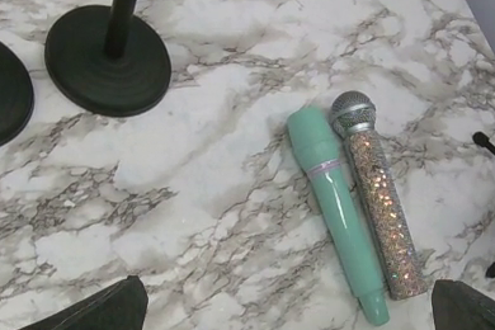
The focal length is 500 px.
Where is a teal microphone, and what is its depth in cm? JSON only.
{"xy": [316, 149], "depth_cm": 51.0}
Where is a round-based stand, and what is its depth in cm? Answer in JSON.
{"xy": [125, 85], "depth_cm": 45.1}
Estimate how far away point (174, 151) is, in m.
0.47
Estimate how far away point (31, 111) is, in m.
0.42
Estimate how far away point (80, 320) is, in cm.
10.8
